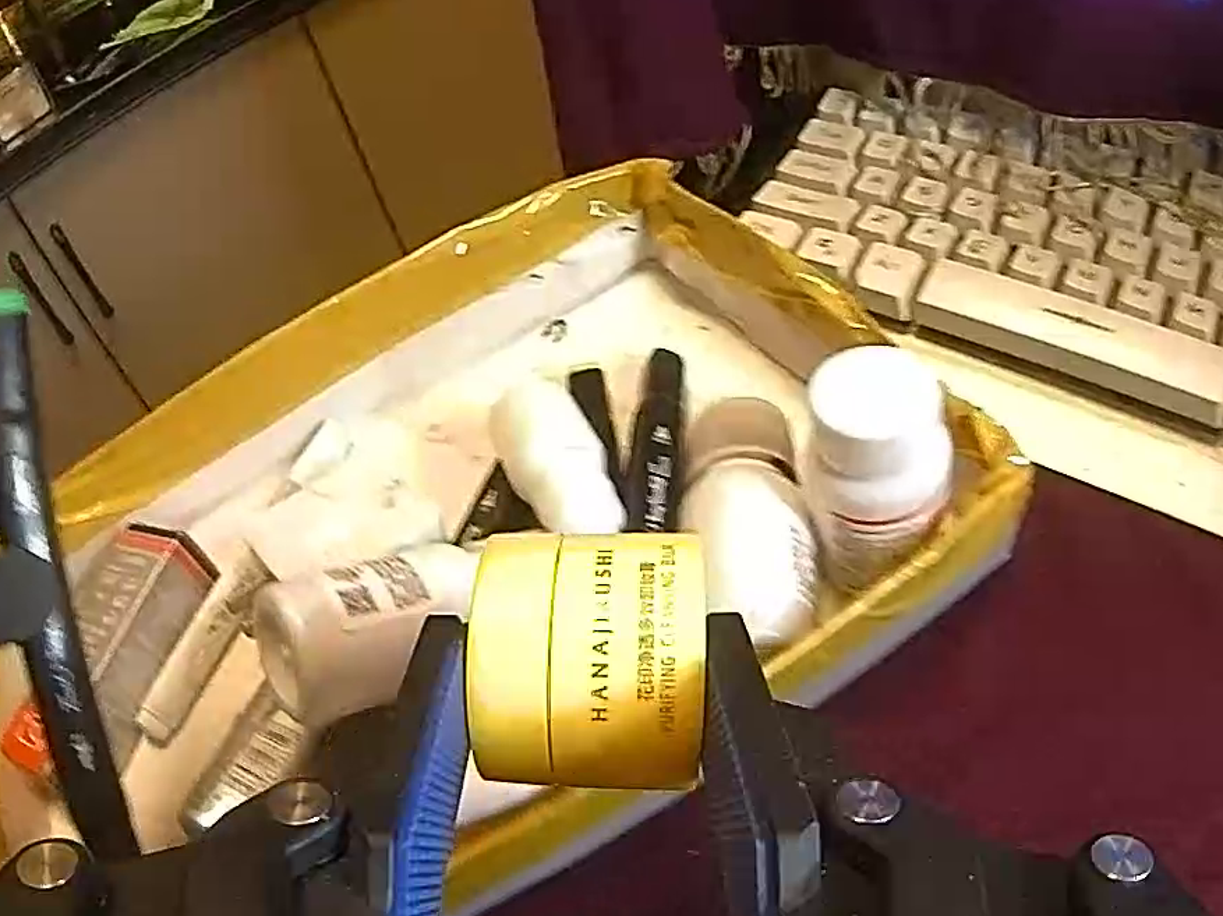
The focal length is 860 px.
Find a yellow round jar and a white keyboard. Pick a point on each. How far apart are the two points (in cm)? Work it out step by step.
Yellow round jar: pixel (590, 660), depth: about 10.8 cm
White keyboard: pixel (1180, 297), depth: about 21.7 cm
Gap in the image plane: about 19.6 cm
Depth gap = 21.7 - 10.8 = 10.9 cm
Total distance = sqrt(gap in the image plane^2 + depth gap^2) = sqrt(19.6^2 + 10.9^2) = 22.4 cm
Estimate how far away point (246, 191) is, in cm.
90.5
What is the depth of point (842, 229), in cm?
28.6
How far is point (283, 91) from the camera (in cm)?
88.2
